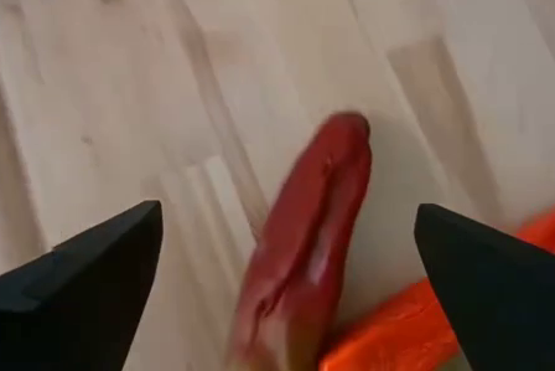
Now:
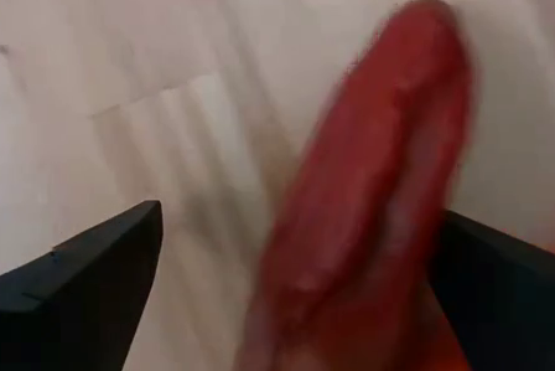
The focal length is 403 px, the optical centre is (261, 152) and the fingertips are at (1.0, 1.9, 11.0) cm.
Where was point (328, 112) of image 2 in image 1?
[288, 180]
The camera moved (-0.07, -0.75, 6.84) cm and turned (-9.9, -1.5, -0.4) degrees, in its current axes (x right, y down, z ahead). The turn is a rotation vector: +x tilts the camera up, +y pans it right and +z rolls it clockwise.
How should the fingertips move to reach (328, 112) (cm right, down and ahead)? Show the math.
Match in image 1: (288, 180)
Lens distortion: small
Without the rotation = (288, 180) rotated by (9.9, 1.5, 0.4) degrees = (299, 110)
Disparity in x = 299 - 328 = -29 px
Pixels from centre = 299 - 261 = 38 px
Depth = (focal length * move right - pixels from centre * move ahead) / disparity = (403 * (-0.07) - 38 * 6.84) / (-29) = (-28.21 - 259.92) / (-29) = -288.13 / (-29) = 9.9 cm
Right of the camera = (x - centre x) * depth / focal length = (328 - 261) * 9.9 / 403 = 1.6 cm
Down from the camera = (y - centre y) * depth / focal length = (112 - 152) * 9.9 / 403 = -1.0 cm
Offset = (right, down, depth) - fingertips = (1.6, -1.0, 9.9) - (1.0, 1.9, 11.0) = (0.6, -2.9, -1.1) cm
Between the fingers? no
